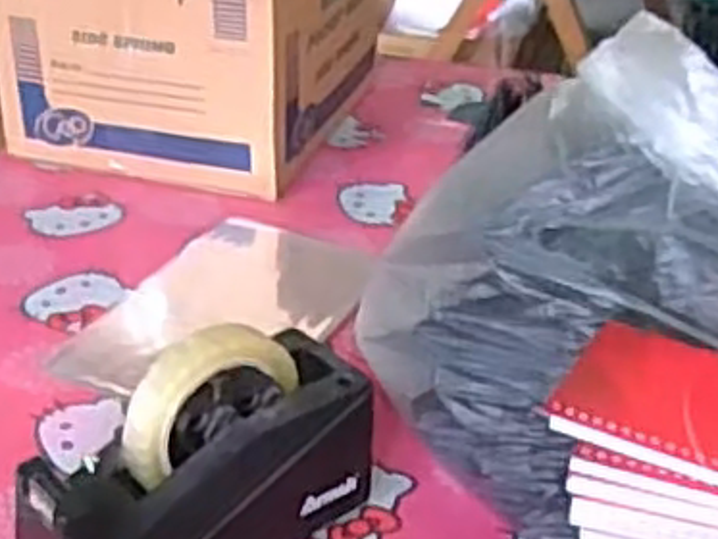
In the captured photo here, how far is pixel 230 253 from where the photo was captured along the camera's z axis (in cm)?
103.4

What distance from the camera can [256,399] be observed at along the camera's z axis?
671 mm

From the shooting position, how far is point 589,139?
2.252 feet

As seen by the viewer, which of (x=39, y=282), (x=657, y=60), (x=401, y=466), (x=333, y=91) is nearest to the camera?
(x=657, y=60)

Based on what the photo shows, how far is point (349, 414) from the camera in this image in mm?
688

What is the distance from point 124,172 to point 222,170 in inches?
4.04

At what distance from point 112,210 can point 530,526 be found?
1.801ft

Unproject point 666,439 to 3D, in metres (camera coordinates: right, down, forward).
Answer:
(0.130, 0.072, 0.517)

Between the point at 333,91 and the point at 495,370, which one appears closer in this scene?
the point at 495,370

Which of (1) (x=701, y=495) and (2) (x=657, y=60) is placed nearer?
(1) (x=701, y=495)

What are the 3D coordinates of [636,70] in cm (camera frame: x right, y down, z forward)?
(15.9, -11.5, 69.1)

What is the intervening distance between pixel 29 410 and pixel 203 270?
241 millimetres

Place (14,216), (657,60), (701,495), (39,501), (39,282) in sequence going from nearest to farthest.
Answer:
(701,495) < (39,501) < (657,60) < (39,282) < (14,216)

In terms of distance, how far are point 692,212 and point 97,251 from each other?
21.25 inches

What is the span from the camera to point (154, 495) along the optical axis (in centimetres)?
63.2

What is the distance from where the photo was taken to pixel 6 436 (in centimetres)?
78.7

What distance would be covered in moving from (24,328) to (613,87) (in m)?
0.48

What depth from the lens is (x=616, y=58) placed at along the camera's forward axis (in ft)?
2.33

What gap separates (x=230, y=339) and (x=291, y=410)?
0.173ft

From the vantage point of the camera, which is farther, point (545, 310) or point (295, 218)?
point (295, 218)

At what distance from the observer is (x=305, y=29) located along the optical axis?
3.519 ft

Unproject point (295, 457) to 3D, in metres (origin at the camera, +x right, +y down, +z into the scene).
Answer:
(-0.036, 0.106, 0.672)

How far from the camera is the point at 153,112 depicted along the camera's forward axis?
1.09 m
